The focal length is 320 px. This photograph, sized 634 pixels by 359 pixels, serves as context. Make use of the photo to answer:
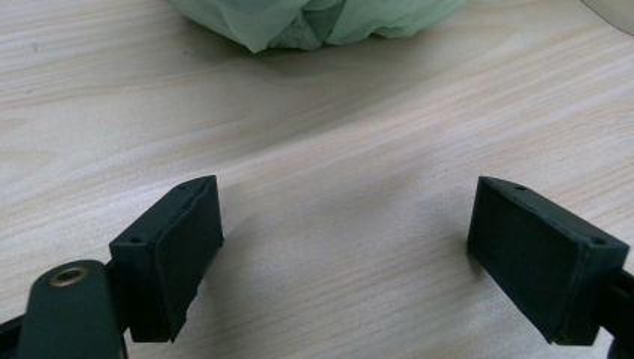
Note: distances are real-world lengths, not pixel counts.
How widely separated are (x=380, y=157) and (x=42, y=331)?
0.324 feet

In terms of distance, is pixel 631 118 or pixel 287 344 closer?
pixel 287 344

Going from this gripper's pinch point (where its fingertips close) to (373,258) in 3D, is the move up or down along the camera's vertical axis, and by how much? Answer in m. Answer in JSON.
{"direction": "down", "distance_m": 0.018}

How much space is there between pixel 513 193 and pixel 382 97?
6.7 centimetres

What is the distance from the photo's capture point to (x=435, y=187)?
4.37 inches

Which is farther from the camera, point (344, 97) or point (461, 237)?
point (344, 97)

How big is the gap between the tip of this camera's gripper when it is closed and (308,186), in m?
0.014

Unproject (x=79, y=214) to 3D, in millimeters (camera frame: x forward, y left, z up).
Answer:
(107, 78, -12)

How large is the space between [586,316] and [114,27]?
0.198 meters

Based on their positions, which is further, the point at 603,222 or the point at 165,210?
the point at 603,222

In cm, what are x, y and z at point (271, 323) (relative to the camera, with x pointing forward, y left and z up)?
(9.1, 1.2, -4.1)

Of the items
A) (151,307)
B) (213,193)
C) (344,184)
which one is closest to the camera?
(151,307)

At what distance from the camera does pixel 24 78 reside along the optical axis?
0.136 metres

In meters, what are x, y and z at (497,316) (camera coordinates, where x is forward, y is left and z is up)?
(0.091, -0.052, -0.039)

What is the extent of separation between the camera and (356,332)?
0.294 ft

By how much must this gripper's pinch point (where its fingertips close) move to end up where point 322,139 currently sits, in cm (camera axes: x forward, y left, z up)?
(0.8, 0.8, 2.1)

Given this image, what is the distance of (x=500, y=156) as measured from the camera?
11.7 centimetres

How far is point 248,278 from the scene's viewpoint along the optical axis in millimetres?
97

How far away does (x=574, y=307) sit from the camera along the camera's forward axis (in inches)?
2.43

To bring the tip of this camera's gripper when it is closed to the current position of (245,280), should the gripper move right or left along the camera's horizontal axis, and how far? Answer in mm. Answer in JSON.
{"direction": "left", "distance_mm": 31}

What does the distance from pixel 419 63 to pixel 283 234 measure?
94mm

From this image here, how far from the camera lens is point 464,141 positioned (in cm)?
12.0

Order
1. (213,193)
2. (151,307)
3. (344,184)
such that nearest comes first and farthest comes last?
(151,307) → (213,193) → (344,184)

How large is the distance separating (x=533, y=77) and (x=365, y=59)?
7.1 centimetres

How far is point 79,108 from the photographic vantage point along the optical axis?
12.8cm

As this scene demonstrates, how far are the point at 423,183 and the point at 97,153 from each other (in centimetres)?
11.8

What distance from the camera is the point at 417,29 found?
5.27 inches
